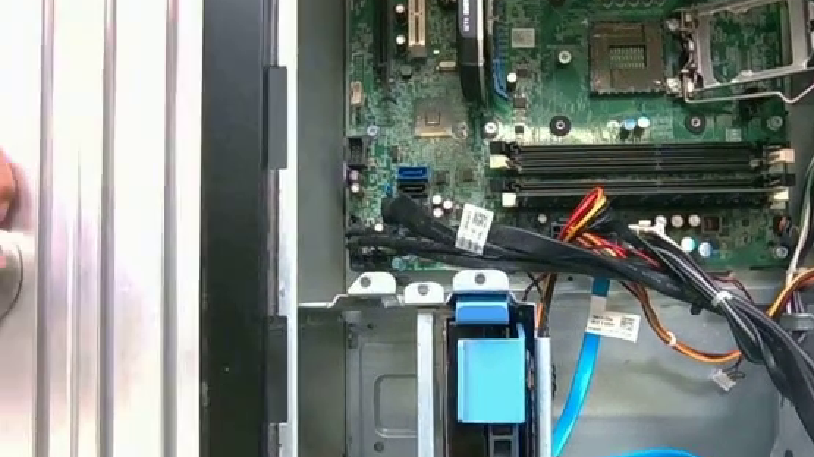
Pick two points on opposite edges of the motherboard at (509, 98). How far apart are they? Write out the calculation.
Real size ≈ 24.0 cm
Edge pixels: (348, 98), (781, 98)
Apparent size = 781 − 348 = 433 px
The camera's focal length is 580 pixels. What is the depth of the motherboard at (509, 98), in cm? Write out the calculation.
Depth = focal length × real size / apparent size = 580 × 24.0 / 433 = 32.1 cm
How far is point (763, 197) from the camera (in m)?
0.302
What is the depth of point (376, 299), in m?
0.191
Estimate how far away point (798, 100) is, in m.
0.300
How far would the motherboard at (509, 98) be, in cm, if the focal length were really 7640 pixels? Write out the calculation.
Depth = focal length × real size / apparent size = 7640 × 24.0 / 433 = 423.5 cm
